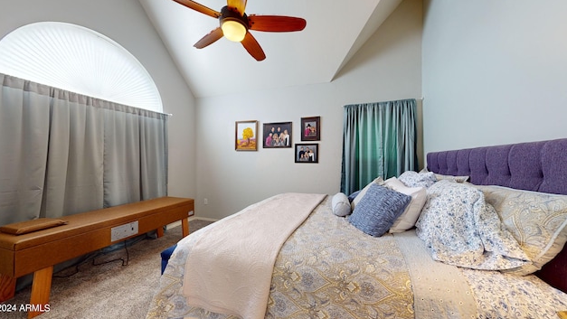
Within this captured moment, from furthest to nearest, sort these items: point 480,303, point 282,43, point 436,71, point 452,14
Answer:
point 282,43 → point 436,71 → point 452,14 → point 480,303

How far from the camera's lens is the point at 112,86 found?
2574 mm

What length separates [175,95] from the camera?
3.42m

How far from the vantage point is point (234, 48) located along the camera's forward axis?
2934mm

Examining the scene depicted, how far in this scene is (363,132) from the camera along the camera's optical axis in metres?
2.89

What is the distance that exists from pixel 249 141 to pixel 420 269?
3081 mm

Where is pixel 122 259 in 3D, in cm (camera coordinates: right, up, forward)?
(-179, -112, 216)

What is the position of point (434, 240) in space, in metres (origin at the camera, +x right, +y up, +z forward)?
(0.76, -0.41, 0.97)

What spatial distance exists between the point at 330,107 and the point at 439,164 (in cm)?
168

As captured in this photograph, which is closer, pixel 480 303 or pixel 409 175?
pixel 480 303

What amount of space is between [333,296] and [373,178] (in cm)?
231

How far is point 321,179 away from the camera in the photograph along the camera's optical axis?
10.4ft

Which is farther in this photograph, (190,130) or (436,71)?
(190,130)

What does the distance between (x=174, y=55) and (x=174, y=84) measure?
466 millimetres

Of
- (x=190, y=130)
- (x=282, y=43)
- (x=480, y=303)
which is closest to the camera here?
(x=480, y=303)

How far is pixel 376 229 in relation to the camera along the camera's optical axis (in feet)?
3.96

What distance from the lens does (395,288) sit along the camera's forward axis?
0.80 metres

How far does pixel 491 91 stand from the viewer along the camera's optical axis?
1337 mm

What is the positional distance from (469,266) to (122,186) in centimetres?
343

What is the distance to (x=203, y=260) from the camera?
1.05m

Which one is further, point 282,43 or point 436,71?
point 282,43

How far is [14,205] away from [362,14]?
404 centimetres

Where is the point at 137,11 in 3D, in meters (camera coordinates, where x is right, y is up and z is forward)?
(-2.08, 2.11, 2.77)
